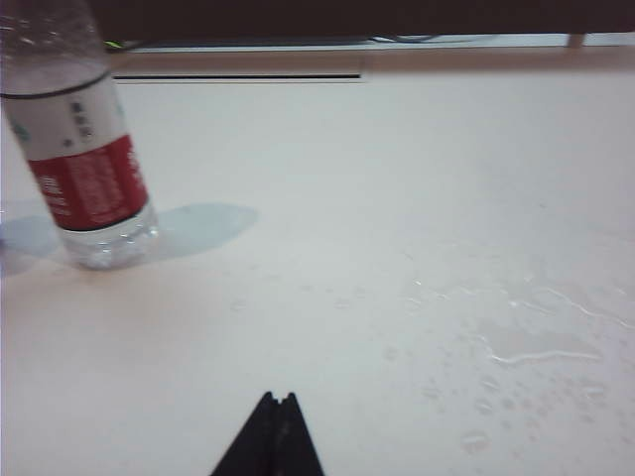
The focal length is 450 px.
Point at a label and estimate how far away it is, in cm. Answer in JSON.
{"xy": [73, 138], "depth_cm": 26.2}
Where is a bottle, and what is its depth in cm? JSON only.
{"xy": [61, 103], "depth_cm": 24.9}
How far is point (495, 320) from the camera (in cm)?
26.3
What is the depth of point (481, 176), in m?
0.394
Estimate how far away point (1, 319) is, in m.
0.284
